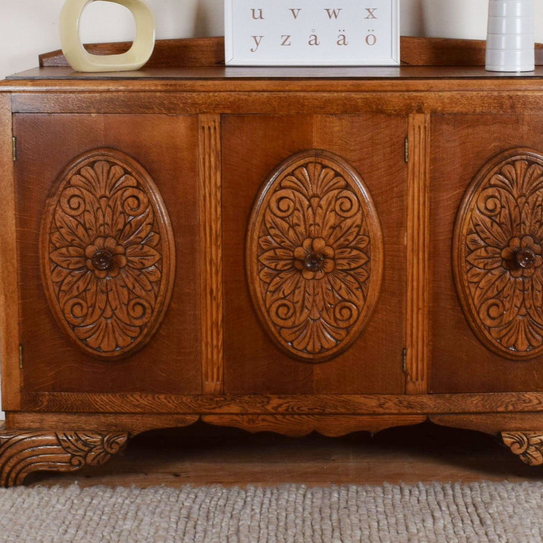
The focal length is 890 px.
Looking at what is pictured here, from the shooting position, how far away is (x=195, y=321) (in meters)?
1.77

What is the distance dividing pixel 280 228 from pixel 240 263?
4.3 inches

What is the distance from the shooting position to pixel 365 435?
2156 mm

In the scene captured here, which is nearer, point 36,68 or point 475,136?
point 475,136

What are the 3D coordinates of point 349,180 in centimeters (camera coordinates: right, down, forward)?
(15, -17, 170)

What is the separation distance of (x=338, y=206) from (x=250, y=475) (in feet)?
2.11

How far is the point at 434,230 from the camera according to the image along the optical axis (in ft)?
5.65

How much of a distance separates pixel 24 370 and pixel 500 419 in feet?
3.16

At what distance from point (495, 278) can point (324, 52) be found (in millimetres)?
636

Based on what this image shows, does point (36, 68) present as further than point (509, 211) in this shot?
Yes

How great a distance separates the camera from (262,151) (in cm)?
170

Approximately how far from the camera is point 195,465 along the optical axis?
2.02 meters

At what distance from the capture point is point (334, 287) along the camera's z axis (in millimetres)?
1731

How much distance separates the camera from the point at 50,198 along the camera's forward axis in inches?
68.5

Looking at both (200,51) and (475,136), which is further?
(200,51)

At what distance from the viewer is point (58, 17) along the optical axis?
2.07 m

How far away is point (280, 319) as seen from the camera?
1.74 metres

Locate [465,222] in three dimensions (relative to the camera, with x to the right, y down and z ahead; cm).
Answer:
(37, -10, 170)

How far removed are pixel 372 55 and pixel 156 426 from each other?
3.02 ft

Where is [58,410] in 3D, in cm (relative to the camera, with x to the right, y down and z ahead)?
(-43, 28, 183)

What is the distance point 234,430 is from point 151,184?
2.46 feet
